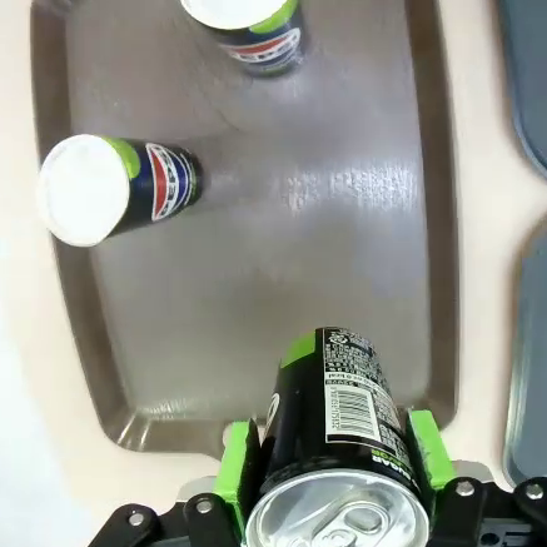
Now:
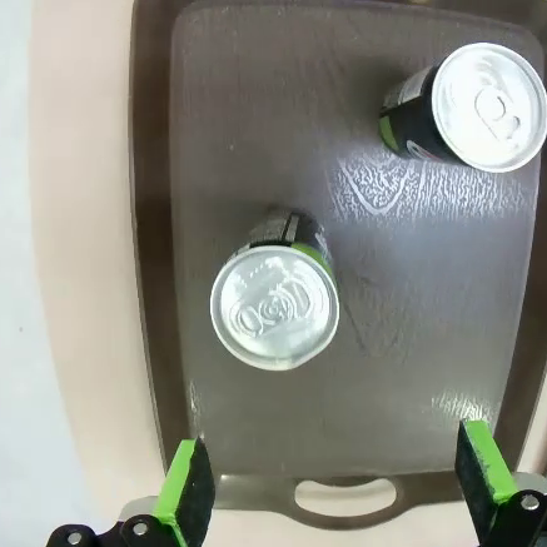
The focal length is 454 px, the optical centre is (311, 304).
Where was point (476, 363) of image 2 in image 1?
[386, 279]
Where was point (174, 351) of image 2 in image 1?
[93, 293]
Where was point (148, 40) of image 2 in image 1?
[46, 34]
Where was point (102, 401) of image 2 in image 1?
[47, 354]
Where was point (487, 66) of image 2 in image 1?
out of view
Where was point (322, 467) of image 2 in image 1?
[248, 409]
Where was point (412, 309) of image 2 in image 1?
[300, 225]
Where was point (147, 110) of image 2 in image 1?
[49, 87]
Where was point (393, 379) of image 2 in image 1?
[298, 303]
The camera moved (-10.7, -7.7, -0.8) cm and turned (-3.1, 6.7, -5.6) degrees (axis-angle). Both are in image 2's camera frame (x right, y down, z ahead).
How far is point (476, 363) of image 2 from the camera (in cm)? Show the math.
Same point in image 1: (386, 279)
Lens distortion: too large to triangulate
Depth by eye ≈ 32.9 cm
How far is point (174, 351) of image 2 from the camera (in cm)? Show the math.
Same point in image 1: (93, 293)
Lens distortion: too large to triangulate
Depth by eye ≈ 31.2 cm
